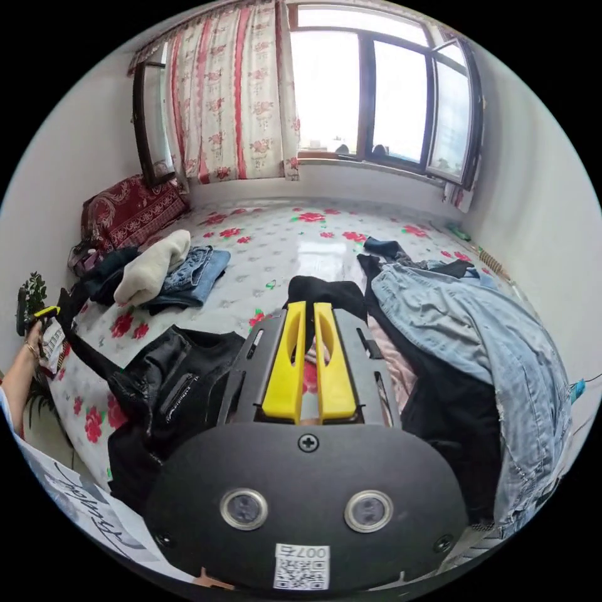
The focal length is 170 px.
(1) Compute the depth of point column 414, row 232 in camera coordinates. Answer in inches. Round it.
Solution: Maybe 40 inches.
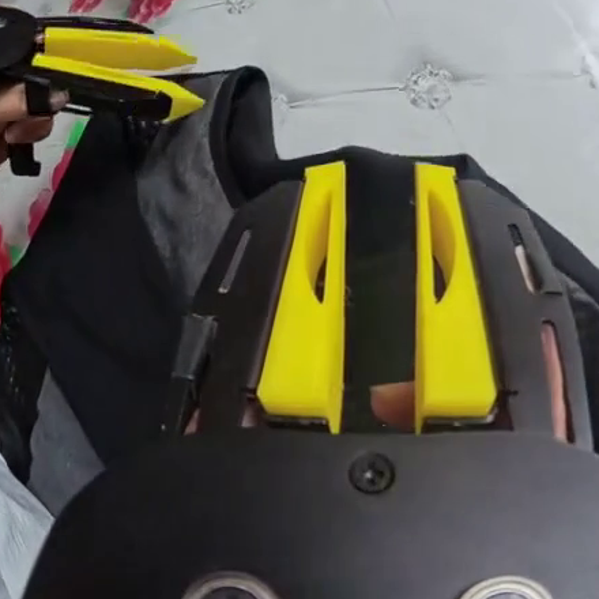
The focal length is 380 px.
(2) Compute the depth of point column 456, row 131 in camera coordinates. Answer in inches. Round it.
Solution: Maybe 8 inches.
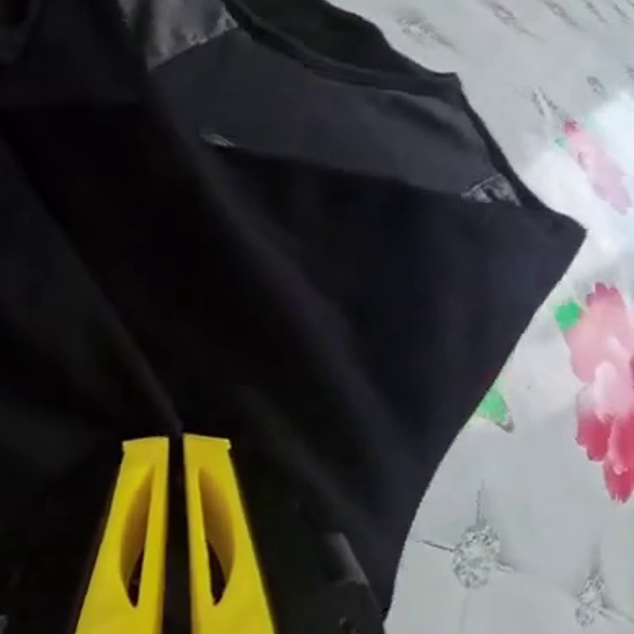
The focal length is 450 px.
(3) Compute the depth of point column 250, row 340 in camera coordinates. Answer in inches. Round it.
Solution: Maybe 7 inches.
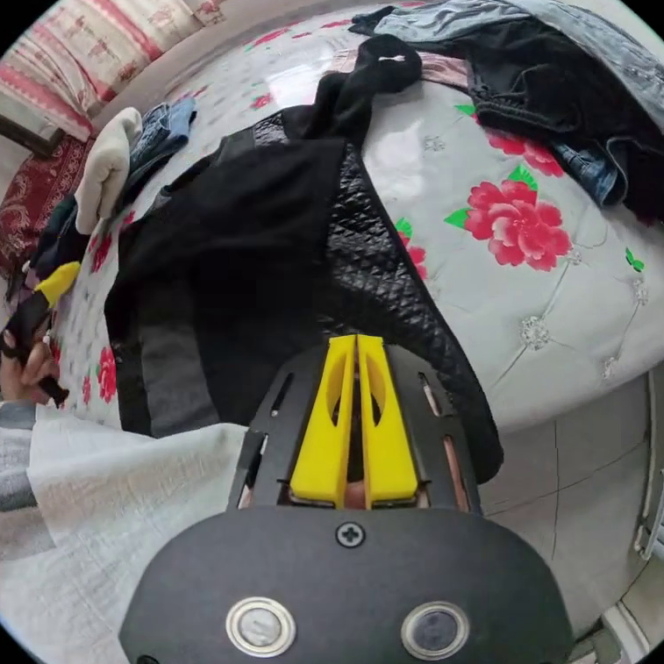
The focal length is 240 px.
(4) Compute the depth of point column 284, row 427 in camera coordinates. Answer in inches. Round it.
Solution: Maybe 3 inches.
